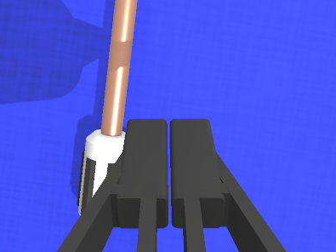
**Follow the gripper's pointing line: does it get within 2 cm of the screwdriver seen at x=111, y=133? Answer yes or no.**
No

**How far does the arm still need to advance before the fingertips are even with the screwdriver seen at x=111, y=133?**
4.8 cm

